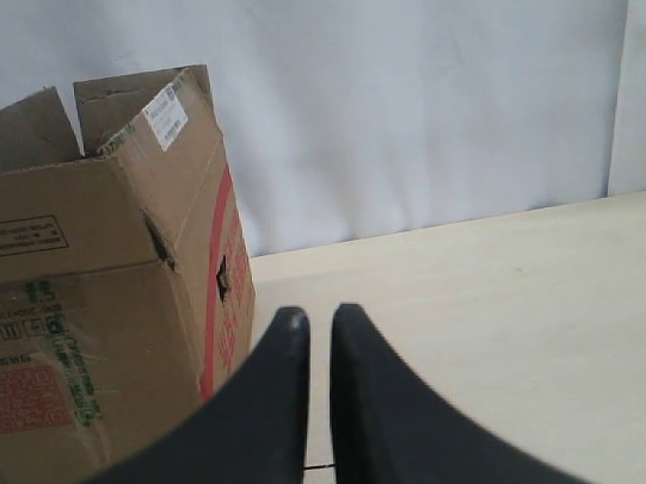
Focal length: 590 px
Of the spot at pixel [250, 68] and the spot at pixel [127, 237], which is a longer way from the camera?
the spot at pixel [250, 68]
Of the narrower box at [62, 345] and the spot at pixel [238, 340], which lies nearer to the camera?
the narrower box at [62, 345]
Tell me how far into the scene the spot at pixel [32, 377] sits, measured from the camera.
around 35.1 cm
how far apart the spot at pixel [188, 293] and the narrower box at [62, 345]
around 7.7 cm
How far off is the spot at pixel [86, 384] from whoever took this picture?
around 35.7 cm
i need the depth for the spot at pixel [188, 293]
around 35.0 cm
